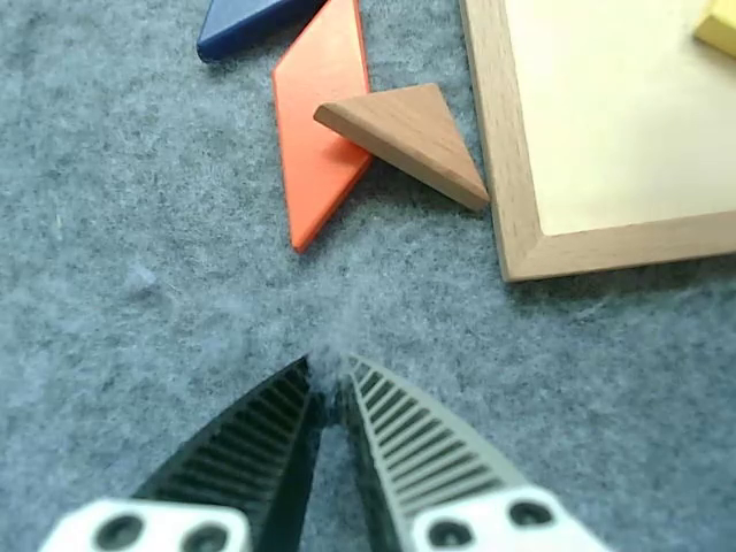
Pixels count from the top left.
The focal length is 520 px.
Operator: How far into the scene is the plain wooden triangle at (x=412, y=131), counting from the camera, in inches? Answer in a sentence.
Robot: The image puts the plain wooden triangle at (x=412, y=131) at a depth of 4.8 inches.
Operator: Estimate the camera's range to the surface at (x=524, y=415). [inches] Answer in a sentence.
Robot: The surface at (x=524, y=415) has a depth from the camera of 5.0 inches.
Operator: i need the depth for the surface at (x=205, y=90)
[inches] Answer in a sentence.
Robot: The distance from the camera to the surface at (x=205, y=90) comes out to 5.7 inches.
